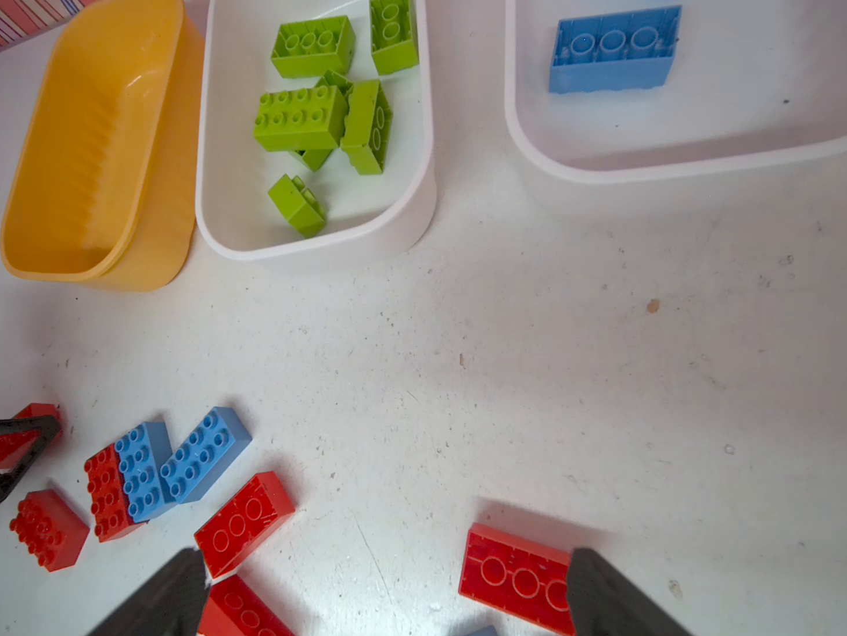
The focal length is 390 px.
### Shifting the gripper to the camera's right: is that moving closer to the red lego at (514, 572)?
yes

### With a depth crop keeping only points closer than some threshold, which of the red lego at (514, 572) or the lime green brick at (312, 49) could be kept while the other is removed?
the red lego

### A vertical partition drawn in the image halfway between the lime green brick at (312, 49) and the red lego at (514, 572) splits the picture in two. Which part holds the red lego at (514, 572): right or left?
right

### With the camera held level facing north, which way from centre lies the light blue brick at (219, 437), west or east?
west

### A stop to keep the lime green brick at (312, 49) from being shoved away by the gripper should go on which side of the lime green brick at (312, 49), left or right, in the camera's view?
left

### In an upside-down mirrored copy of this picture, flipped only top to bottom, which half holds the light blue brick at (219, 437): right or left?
left

